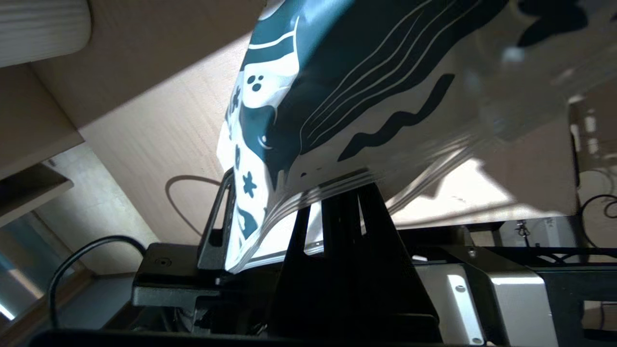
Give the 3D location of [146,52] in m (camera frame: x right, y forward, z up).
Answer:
(-0.149, 0.279, 0.111)

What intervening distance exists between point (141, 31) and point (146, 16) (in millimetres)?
17

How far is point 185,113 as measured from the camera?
0.978ft

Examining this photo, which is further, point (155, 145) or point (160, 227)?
point (160, 227)

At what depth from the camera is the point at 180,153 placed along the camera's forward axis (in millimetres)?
333

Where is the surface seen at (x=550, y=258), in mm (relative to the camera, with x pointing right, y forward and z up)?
(272, 351, -95)

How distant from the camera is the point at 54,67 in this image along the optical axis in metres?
0.341

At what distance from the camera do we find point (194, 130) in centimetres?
30.6

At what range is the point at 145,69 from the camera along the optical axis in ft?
0.955

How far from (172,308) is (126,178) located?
0.255m

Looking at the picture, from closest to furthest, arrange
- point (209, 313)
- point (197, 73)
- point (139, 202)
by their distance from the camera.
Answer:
1. point (209, 313)
2. point (197, 73)
3. point (139, 202)

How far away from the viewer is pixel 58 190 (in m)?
2.045

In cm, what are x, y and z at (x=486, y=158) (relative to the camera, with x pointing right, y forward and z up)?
(11.7, 20.7, 1.1)

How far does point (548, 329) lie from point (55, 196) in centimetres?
265.4

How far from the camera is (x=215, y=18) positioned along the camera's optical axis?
0.756ft

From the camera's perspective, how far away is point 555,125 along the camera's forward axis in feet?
0.604

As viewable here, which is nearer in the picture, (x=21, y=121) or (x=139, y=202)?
(x=21, y=121)

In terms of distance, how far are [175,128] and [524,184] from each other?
30.6 cm

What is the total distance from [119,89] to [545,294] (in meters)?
0.507

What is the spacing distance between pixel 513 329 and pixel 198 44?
0.463 metres

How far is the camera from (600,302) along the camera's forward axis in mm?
324

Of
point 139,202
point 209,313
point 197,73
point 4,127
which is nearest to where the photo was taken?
point 209,313

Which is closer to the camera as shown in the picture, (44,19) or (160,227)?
(44,19)
